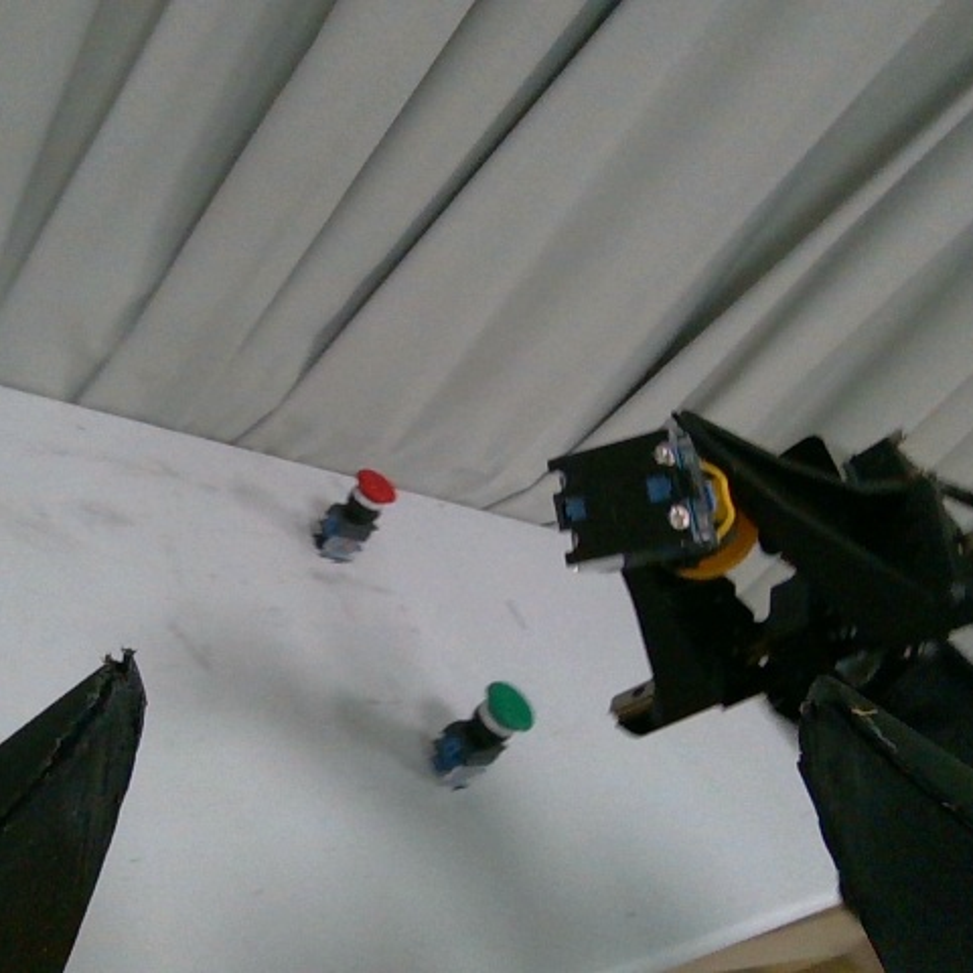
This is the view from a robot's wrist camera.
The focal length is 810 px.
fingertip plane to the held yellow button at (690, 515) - 3.6 inches.
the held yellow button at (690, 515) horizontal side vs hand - Right.
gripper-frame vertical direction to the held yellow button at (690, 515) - Down.
